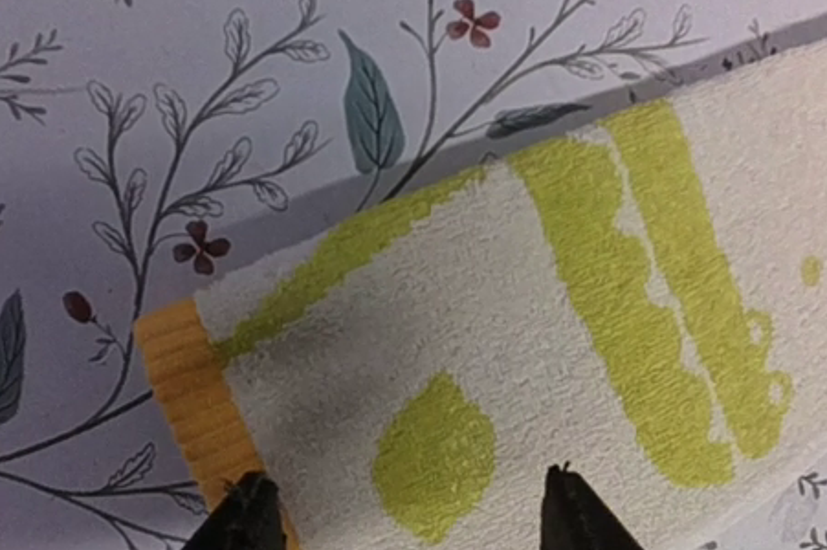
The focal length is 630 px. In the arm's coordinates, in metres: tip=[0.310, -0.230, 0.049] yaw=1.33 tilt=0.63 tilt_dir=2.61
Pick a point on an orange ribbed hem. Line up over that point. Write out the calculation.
Orange ribbed hem: pixel (215, 440)
Going straight down, the gripper lands at: (378, 444)
Offset right in the image ≈ -0.036 m
Offset up in the image ≈ 0.000 m
Image right, in the arm's axes = (cos(yaw), sin(yaw)) = (cos(1.33), sin(1.33)) = (0.238, 0.971)
Image up, in the arm's axes = (-sin(yaw), cos(yaw)) = (-0.971, 0.238)
Move = offset right * image right + offset up * image up = -0.036 * (0.238, 0.971) + 0.000 * (-0.971, 0.238) = (-0.009, -0.035) m
Goal = tip + move = (0.310, -0.230) + (-0.009, -0.035) = (0.301, -0.265) m
Distance to move = sqrt((-0.009)^2 + (-0.035)^2) = 0.036 m
Lined up before moving (within 0.02 m)? 0.036 >= 0.02, so no
